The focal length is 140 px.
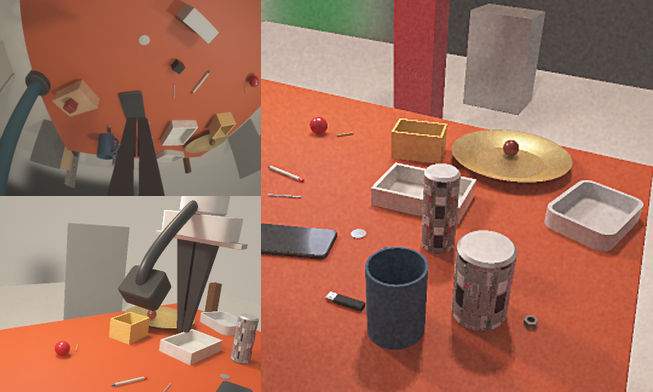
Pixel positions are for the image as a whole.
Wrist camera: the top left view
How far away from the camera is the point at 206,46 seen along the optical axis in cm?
28.5

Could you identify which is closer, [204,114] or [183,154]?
[204,114]

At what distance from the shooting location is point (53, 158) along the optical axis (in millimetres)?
1829

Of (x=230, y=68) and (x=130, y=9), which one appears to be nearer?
(x=130, y=9)

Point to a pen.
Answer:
(200,82)

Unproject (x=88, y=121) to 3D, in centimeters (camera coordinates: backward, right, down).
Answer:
(-52.3, -16.6, 9.2)

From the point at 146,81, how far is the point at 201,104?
0.227 metres

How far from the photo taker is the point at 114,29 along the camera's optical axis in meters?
0.267

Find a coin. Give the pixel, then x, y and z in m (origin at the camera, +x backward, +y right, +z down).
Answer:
(144,39), at (-0.282, 0.029, -0.125)

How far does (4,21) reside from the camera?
0.921 metres

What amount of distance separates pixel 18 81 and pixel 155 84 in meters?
2.092

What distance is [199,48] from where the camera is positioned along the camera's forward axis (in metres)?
0.291

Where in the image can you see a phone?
(132, 104)

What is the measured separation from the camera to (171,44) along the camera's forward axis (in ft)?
0.950

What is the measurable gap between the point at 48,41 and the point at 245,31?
49.4cm

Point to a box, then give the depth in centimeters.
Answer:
(79, 96), 36.3 centimeters

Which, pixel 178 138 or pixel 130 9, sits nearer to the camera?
pixel 130 9

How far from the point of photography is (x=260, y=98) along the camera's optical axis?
421 millimetres

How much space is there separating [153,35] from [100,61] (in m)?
0.141

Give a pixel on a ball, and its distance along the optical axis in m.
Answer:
(254,81), 0.316 m

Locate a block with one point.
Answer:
(197, 22)

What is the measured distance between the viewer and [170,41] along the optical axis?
0.283 metres

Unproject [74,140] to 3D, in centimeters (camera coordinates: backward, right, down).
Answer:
(-66.6, -29.4, 22.2)
